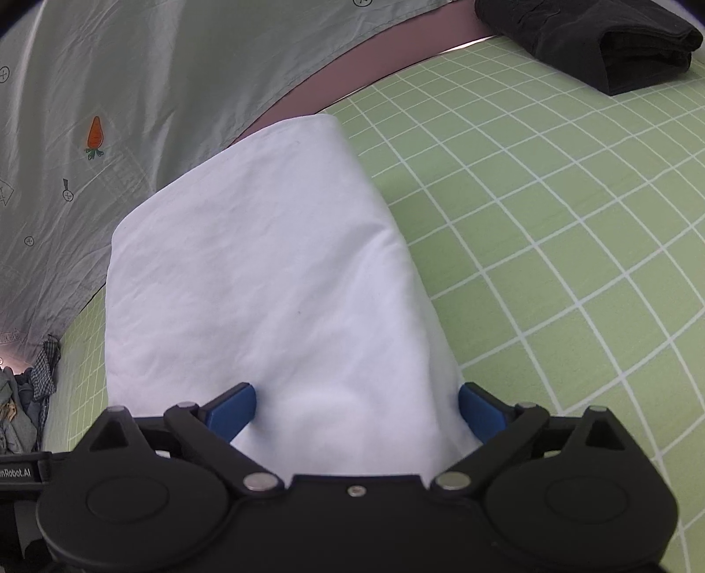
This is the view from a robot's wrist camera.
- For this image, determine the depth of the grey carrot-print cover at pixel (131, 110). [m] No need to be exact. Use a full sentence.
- The grey carrot-print cover at pixel (131, 110) sits 0.33m from the camera.
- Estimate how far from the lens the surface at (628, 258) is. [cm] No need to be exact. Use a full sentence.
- In camera coordinates, the surface at (628, 258) has a depth of 15cm.
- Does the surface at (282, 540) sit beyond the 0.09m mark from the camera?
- Nope
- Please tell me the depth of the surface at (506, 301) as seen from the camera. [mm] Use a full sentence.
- The distance between the lens and the surface at (506, 301) is 176mm.
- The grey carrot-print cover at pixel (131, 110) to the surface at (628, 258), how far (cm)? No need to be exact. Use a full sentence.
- The distance separating the grey carrot-print cover at pixel (131, 110) and the surface at (628, 258) is roughly 59cm.
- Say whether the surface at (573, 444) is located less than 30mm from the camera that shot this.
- Nope
